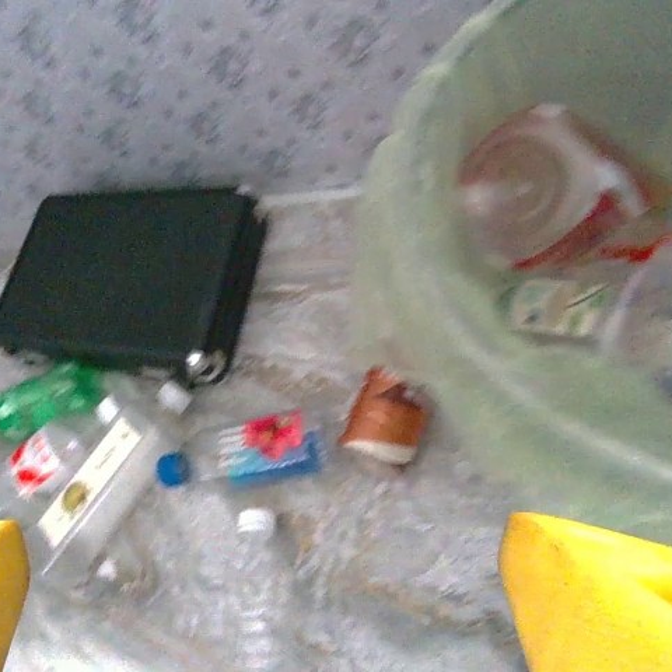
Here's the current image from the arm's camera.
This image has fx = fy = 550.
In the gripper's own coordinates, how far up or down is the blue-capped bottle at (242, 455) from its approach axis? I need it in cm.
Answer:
For the arm to point straight at the blue-capped bottle at (242, 455), its up/down shift in the gripper frame is 21.4 cm down.
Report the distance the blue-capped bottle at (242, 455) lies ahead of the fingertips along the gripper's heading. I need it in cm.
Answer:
Looks like 30.3 cm.
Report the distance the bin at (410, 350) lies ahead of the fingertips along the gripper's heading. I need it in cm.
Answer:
Looks like 10.8 cm.
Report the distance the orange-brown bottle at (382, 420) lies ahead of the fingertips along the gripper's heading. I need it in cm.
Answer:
Looks like 28.1 cm.
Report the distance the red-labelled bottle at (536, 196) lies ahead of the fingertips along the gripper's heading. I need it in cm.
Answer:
Looks like 17.9 cm.
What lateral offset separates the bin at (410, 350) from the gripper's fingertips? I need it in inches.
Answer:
About 2.2 in to the right.
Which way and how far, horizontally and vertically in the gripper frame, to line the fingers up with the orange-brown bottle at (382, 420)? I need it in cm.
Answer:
Move the gripper 9.5 cm to the right and 16.5 cm down.
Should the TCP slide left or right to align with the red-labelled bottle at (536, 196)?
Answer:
Right, I think.
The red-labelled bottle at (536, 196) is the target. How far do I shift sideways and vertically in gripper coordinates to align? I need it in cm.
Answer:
To line the gripper up with the red-labelled bottle at (536, 196) in its own frame, it should move 12.6 cm to the right and 2.4 cm up.
